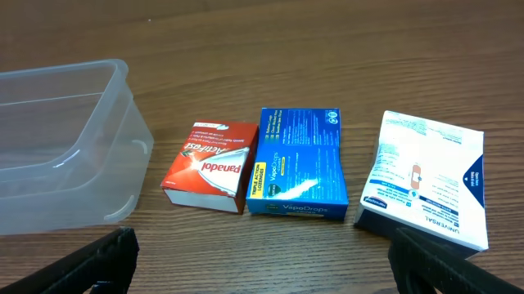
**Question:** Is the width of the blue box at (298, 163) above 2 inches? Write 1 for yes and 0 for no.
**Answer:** 1

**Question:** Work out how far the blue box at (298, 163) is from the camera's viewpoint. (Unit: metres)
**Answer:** approximately 0.229 metres

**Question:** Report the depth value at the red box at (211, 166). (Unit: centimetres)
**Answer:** approximately 23.8 centimetres

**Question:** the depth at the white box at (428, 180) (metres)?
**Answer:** approximately 0.197 metres

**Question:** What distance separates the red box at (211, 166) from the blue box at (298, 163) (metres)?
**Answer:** approximately 0.077 metres

